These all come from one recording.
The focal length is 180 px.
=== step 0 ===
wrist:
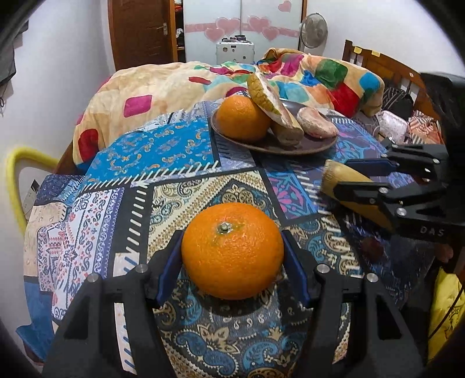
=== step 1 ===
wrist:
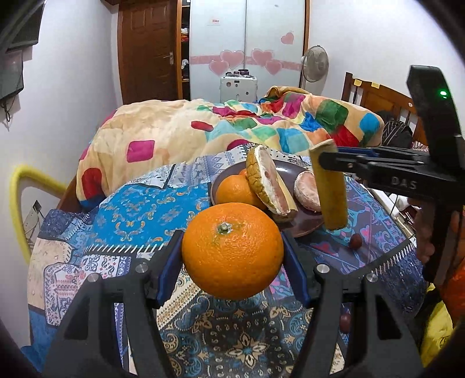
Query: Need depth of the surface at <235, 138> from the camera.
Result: 47.6 cm
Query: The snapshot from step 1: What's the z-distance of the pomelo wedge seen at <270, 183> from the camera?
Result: 19.9 cm
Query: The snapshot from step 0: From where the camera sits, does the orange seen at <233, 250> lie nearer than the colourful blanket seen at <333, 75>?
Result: yes
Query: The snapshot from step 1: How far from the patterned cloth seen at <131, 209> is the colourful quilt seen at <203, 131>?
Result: 39.0 cm
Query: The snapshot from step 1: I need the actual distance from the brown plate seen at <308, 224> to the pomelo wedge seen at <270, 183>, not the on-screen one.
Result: 8.5 cm
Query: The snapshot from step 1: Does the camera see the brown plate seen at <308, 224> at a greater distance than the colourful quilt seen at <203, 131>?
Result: no
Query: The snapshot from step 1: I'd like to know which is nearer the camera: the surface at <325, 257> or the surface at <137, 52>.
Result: the surface at <325, 257>
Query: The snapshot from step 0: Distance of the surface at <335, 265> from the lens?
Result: 11.8 cm
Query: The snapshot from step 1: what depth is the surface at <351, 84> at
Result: 118.1 cm
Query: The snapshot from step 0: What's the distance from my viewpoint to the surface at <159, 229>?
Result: 14.7 cm
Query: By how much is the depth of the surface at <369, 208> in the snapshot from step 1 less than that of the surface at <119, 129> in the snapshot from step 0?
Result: 16.7 cm
